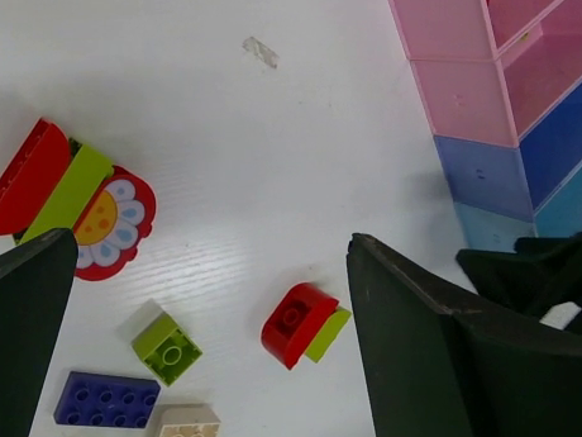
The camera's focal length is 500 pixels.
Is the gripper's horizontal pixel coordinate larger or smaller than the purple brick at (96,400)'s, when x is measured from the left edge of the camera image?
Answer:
larger
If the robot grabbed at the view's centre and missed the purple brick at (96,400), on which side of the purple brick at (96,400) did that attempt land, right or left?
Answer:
right
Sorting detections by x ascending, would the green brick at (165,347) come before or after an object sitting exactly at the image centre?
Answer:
before
